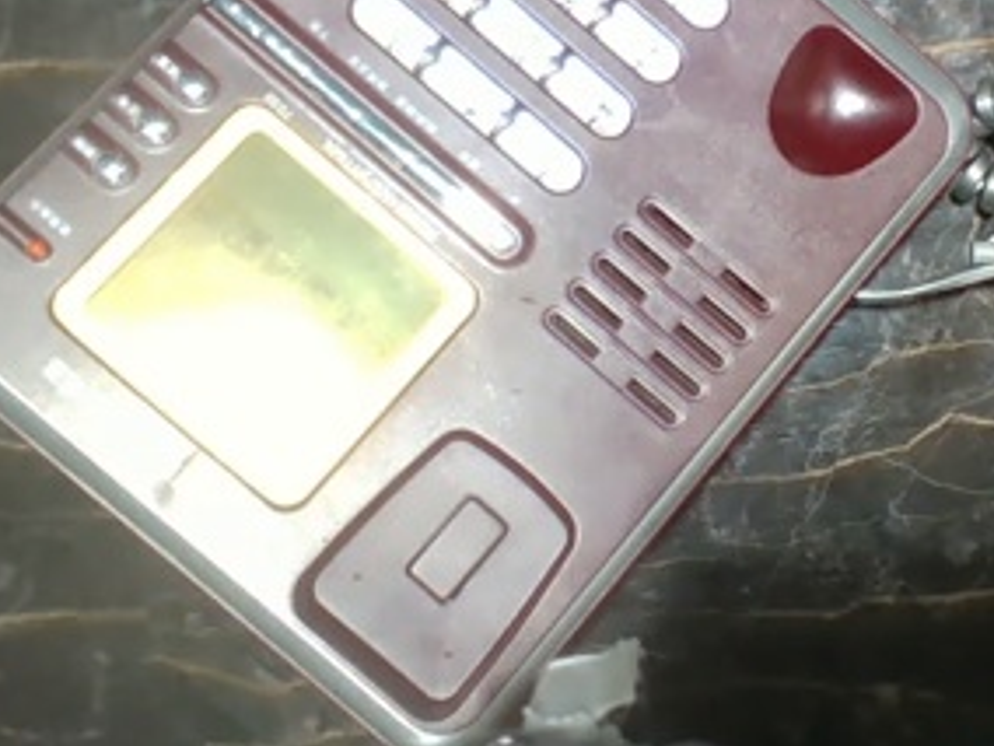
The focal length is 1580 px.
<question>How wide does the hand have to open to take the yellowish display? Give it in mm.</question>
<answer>about 73 millimetres</answer>
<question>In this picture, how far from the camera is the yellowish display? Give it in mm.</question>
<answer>about 367 millimetres</answer>
